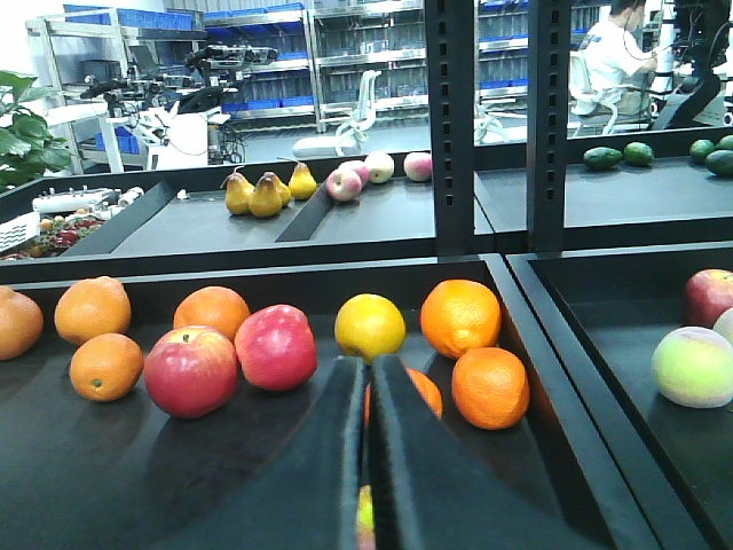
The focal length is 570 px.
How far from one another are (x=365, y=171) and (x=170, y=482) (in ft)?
3.414

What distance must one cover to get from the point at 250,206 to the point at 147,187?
0.448 m

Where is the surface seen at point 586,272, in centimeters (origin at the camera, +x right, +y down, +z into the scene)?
(29.6, 2.2, 76.9)

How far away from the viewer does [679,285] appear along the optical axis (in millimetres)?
766

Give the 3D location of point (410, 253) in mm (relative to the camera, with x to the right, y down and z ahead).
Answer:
(69, -3, 896)

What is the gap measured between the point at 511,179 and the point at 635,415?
0.996 m

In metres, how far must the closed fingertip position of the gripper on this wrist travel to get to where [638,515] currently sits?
0.323

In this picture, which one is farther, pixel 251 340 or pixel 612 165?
pixel 612 165

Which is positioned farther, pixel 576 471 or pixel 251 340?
pixel 251 340

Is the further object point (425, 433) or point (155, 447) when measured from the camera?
point (155, 447)

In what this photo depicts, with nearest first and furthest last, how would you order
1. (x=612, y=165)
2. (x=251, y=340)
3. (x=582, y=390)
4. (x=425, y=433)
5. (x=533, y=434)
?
(x=425, y=433), (x=582, y=390), (x=533, y=434), (x=251, y=340), (x=612, y=165)

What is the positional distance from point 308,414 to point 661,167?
5.016 feet

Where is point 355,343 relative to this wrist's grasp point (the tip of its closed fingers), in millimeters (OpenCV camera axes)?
(-13, 69, 520)

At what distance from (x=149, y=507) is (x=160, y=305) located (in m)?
0.379

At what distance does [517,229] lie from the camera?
86.2cm

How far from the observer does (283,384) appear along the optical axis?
0.608 meters

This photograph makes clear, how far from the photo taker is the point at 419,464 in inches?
3.02

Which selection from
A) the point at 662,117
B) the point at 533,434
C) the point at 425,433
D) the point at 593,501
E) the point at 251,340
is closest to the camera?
the point at 425,433

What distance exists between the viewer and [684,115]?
232.1 cm

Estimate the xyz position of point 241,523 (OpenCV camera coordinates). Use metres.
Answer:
(-0.014, 0.029, 0.062)

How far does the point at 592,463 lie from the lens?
405 millimetres

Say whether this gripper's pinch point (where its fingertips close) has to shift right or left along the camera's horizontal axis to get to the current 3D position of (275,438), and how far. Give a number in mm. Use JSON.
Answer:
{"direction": "left", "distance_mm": 90}

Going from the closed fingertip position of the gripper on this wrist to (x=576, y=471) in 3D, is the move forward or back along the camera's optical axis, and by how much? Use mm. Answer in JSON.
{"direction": "forward", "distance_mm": 292}

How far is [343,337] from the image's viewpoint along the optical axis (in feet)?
2.141

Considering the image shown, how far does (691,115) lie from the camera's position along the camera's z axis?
2.318 m

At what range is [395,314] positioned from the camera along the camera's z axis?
66.1 cm

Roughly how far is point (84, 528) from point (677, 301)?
723 mm
